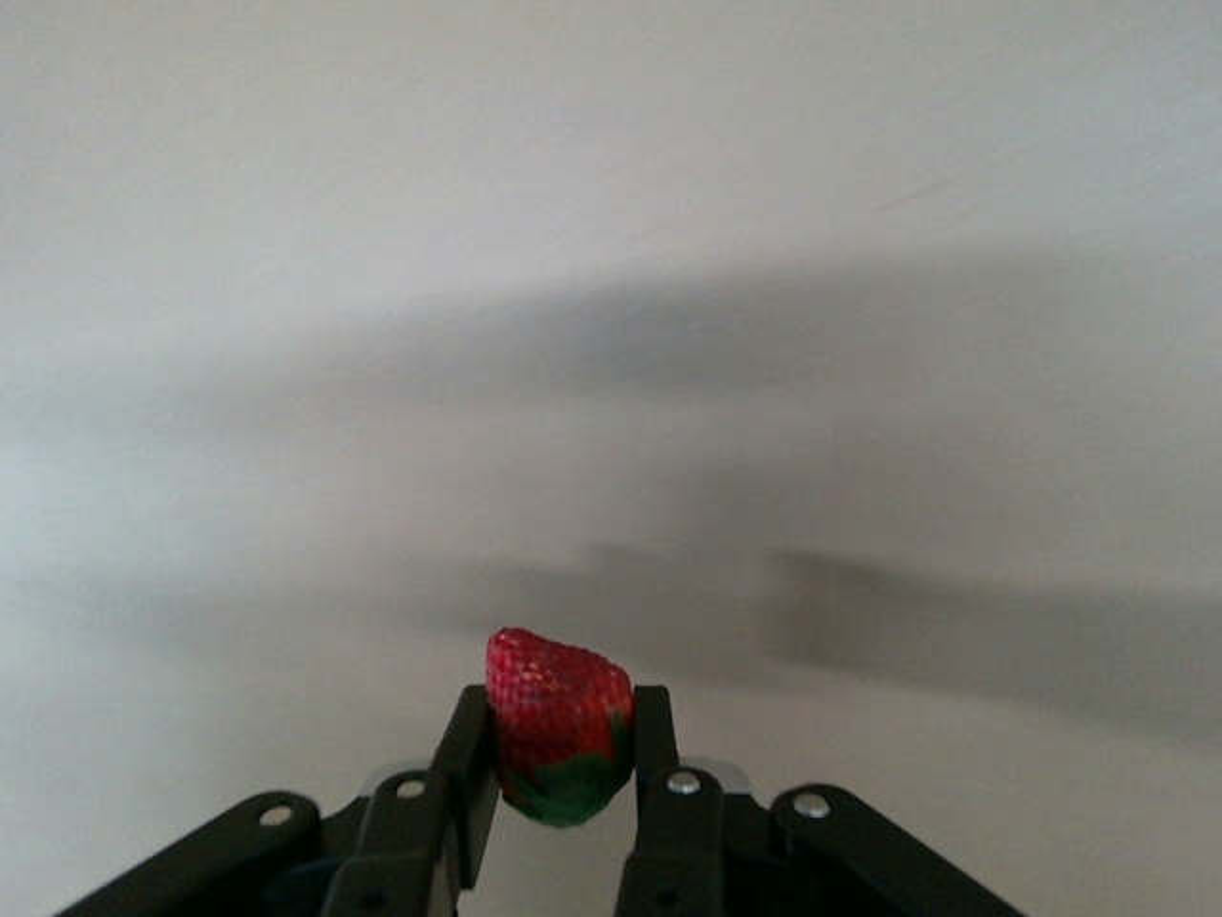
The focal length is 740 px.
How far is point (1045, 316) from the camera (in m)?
0.162
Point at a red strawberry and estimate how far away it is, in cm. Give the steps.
Position in the image: (556, 702)
Edges: (560, 642), (560, 828)
Size in the image = 828 - 642 = 186 px
True size ≈ 3.5 cm
Depth = focal length * true size / size in the image = 740 * 3.5 / 186 = 13.9 cm
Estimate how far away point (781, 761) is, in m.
0.219
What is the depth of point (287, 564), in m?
0.298
